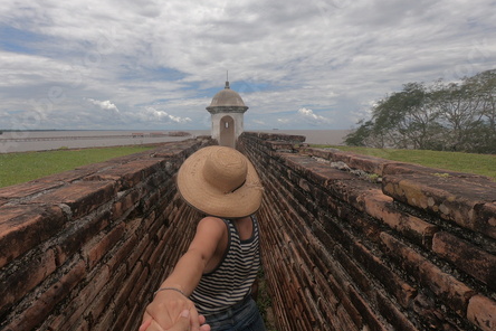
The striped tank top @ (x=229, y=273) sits 1.36 m from the camera.
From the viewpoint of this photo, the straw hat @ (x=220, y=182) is 1.34 m away.
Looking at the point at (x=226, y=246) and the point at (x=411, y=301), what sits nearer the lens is the point at (x=411, y=301).
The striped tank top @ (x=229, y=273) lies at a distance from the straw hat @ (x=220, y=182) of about 0.39 m.
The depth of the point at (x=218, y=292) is 1.40 m.
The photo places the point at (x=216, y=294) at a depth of 1.40 m.
